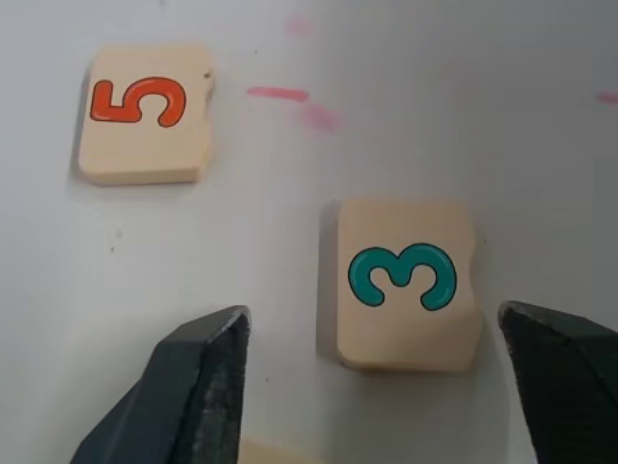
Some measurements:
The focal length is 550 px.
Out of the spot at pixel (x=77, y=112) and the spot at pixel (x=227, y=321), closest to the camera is the spot at pixel (x=227, y=321).
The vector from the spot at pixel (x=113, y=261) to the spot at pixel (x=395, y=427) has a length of 6 cm.
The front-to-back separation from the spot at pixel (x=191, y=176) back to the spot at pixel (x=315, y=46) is 2 cm.
